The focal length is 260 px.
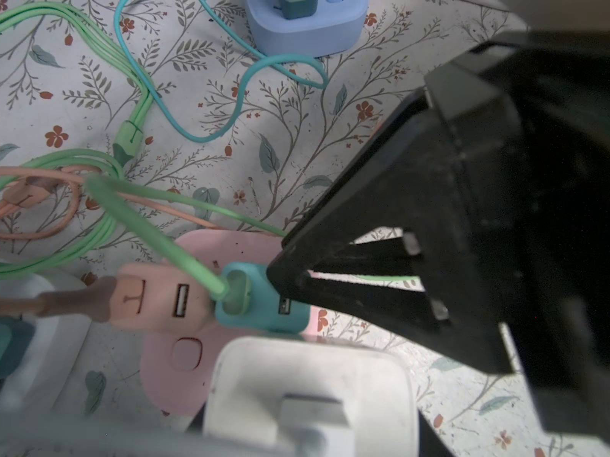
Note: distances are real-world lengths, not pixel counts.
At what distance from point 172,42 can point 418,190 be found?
25.9 centimetres

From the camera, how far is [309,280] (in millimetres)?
101

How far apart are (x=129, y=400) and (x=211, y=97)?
0.697ft

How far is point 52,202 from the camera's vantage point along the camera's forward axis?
0.187 meters

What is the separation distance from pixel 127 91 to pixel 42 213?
0.107m

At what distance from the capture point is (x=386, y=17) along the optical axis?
239 millimetres

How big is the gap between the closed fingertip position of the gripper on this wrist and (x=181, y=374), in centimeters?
7.2

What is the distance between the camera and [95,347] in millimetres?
169

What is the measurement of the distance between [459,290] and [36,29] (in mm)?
348

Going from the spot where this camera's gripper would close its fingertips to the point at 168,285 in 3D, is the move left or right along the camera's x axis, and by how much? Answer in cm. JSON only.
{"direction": "left", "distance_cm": 5.5}

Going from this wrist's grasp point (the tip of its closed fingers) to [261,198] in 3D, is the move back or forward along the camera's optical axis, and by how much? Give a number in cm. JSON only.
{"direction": "forward", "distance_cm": 10.3}

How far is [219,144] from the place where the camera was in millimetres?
204

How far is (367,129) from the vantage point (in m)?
0.214

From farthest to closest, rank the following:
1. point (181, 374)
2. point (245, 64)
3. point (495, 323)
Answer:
point (245, 64) → point (181, 374) → point (495, 323)

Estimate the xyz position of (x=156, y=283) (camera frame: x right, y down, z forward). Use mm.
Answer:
(-60, 21, 104)

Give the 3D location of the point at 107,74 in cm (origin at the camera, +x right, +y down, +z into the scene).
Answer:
(-16.2, -11.8, 21.1)

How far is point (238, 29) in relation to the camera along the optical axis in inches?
8.95

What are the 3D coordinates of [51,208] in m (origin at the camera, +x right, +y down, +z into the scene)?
(-0.183, -0.013, 0.186)

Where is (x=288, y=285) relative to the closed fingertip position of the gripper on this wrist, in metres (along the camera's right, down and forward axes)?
(-0.006, -0.030, 0.007)

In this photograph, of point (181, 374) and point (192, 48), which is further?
point (192, 48)

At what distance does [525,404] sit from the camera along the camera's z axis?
0.580ft

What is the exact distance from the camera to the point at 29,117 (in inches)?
7.87

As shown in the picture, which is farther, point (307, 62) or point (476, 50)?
point (307, 62)

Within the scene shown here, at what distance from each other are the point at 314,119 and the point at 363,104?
0.146 feet

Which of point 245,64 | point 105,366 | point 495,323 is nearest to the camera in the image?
point 495,323

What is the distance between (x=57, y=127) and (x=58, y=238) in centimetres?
8.3

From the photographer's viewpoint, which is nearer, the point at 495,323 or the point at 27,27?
the point at 495,323
